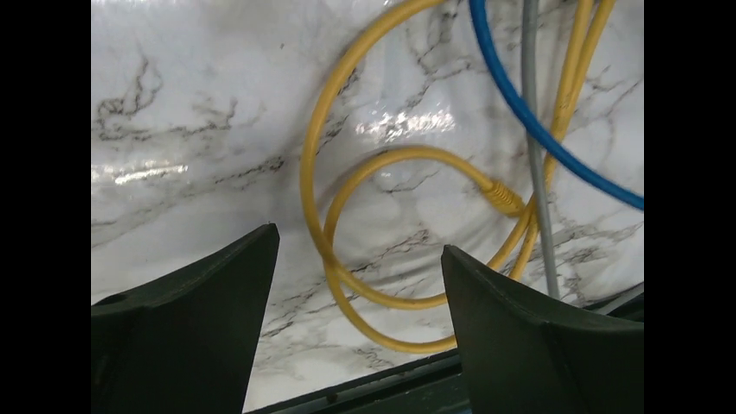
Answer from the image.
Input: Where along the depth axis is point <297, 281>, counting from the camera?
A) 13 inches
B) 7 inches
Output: B
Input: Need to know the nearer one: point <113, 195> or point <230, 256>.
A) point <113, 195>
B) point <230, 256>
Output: B
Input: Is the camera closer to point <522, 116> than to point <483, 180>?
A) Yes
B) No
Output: A
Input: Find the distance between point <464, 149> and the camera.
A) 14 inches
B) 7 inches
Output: B
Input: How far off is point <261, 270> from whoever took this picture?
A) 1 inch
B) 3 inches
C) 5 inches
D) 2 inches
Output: C
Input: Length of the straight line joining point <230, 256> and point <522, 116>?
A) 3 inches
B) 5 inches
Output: B
